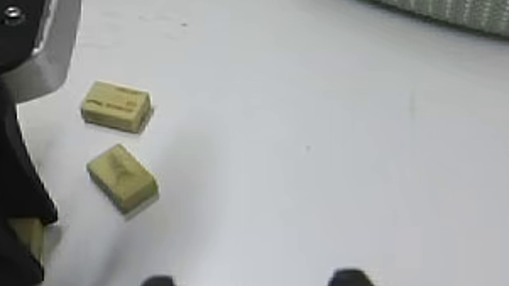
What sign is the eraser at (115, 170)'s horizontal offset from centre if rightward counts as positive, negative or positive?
Negative.
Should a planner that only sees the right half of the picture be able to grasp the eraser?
No.
